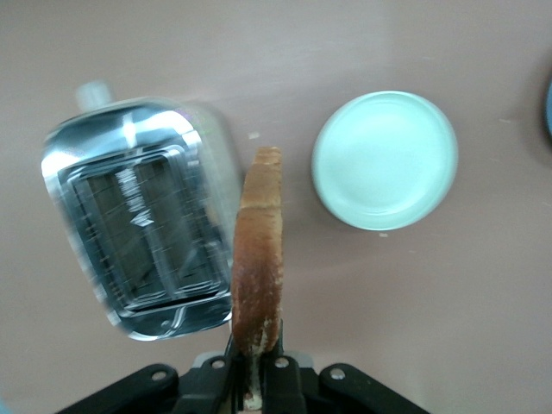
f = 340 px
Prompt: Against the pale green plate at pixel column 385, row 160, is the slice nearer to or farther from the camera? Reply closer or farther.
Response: closer

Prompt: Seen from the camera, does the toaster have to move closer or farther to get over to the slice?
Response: closer

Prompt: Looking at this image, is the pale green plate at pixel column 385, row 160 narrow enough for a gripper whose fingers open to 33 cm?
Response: Yep.

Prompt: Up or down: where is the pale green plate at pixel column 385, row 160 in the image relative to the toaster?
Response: up

